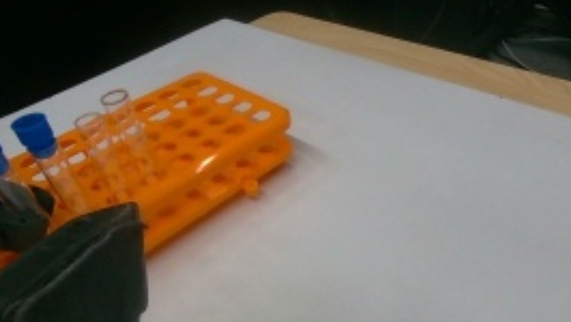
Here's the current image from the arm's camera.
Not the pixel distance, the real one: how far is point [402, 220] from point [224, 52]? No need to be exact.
35 cm

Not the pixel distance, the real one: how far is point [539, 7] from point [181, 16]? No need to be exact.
155 cm

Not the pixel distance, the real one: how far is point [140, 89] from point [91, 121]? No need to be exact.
27 cm

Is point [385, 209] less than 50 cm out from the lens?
Yes

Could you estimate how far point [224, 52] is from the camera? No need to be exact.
57 cm

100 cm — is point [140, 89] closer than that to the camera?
Yes

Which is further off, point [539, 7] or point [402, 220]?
Point [539, 7]

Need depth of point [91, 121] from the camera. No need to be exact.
27 cm

